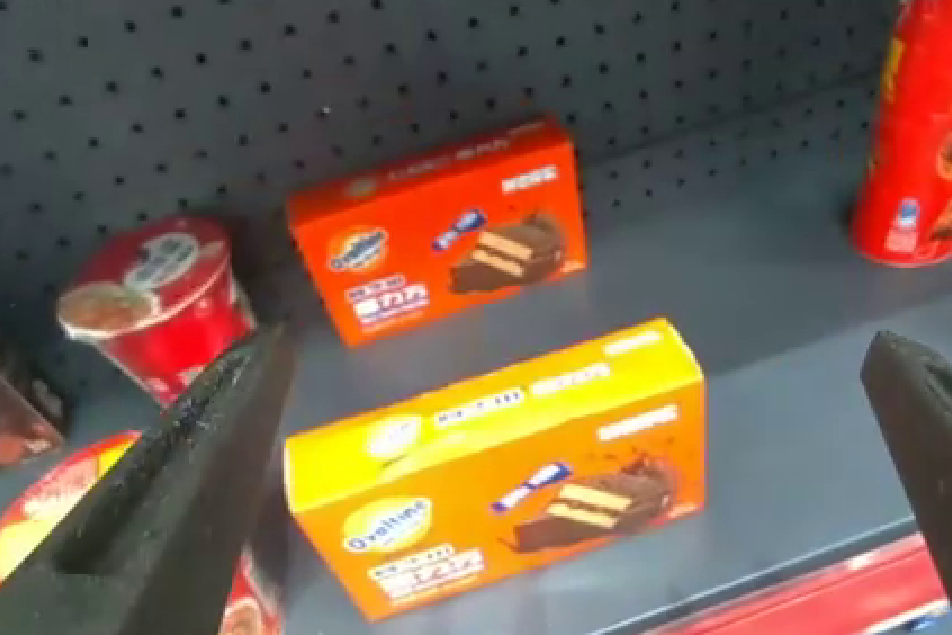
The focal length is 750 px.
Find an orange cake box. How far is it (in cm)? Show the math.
Pixel: (457, 487)
Edges: (309, 536), (703, 409)
Apparent size = √((703 - 309)² + (536 - 409)²) = 414 px
Actual size ≈ 17.1 cm
Depth = focal length · actual size / apparent size = 750 · 17.1 / 414 = 31.0 cm
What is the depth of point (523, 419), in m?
0.296
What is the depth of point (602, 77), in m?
0.466
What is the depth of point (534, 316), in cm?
49.2
